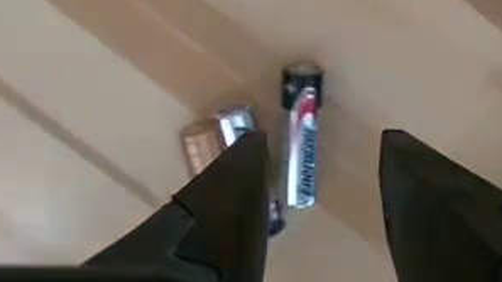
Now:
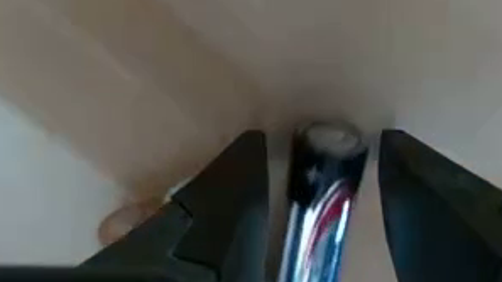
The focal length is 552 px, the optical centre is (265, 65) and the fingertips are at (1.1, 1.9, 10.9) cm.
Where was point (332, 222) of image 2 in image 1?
[306, 116]
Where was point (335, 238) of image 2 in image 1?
[310, 127]
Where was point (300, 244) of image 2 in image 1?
[288, 133]
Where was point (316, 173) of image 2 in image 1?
[293, 86]
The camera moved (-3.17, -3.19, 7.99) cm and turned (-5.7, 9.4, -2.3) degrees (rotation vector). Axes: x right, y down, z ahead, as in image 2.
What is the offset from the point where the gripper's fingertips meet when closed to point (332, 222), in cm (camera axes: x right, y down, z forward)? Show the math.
Match in image 1: (306, 116)
Lens distortion: small
Without the rotation = (306, 116) rotated by (5.7, -9.4, 2.3) degrees = (214, 61)
Parallax in y = 61 - 222 = -161 px
Pixels from centre = 61 - 65 = -4 px
Depth = (focal length * move down - pixels from centre * move ahead) / parallax = (552 * (-3.19) - (-4) * 7.99) / (-161) = (-1760.88 - (-31.96)) / (-161) = -1728.92 / (-161) = 10.7 cm
Right of the camera = (x - centre x) * depth / focal length = (332 - 265) * 10.7 / 552 = 1.3 cm
Down from the camera = (y - centre y) * depth / focal length = (222 - 65) * 10.7 / 552 = 3.0 cm
From the fingertips = (right, down, depth) - fingertips = (1.3, 3.0, 10.7) - (1.1, 1.9, 10.9) = (0.2, 1.1, -0.2) cm
Between the fingers? maybe
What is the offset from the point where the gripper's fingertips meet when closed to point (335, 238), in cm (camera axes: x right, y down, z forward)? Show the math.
Match in image 1: (310, 127)
Lens distortion: small
Without the rotation = (310, 127) rotated by (5.7, -9.4, 2.3) degrees = (218, 72)
Parallax in y = 72 - 238 = -166 px
Pixels from centre = 72 - 65 = 7 px
Depth = (focal length * move down - pixels from centre * move ahead) / parallax = (552 * (-3.19) - 7 * 7.99) / (-166) = (-1760.88 - 55.93) / (-166) = -1816.81 / (-166) = 10.9 cm
Right of the camera = (x - centre x) * depth / focal length = (335 - 265) * 10.9 / 552 = 1.4 cm
Down from the camera = (y - centre y) * depth / focal length = (238 - 65) * 10.9 / 552 = 3.4 cm
From the fingertips = (right, down, depth) - fingertips = (1.4, 3.4, 10.9) - (1.1, 1.9, 10.9) = (0.3, 1.5, 0.0) cm
Between the fingers? maybe
